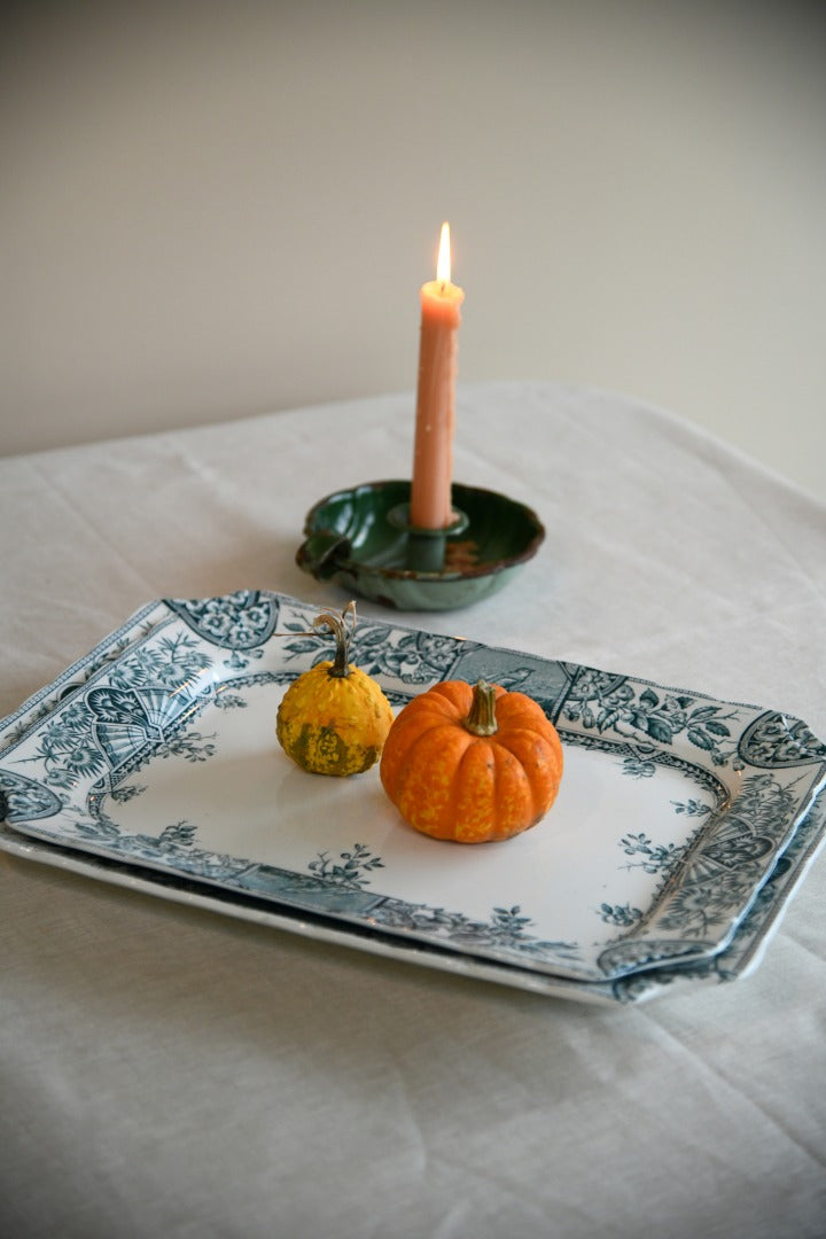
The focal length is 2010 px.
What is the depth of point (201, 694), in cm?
101.7
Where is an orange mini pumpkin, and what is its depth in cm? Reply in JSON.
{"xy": [472, 762], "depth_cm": 88.7}
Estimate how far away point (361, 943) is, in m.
0.835
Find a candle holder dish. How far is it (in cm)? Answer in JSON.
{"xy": [413, 553], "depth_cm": 116.6}
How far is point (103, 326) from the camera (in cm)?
152.8
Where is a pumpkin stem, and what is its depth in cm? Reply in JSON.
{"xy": [340, 637], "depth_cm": 93.5}
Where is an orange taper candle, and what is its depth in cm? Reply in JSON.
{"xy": [437, 397], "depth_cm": 112.9}
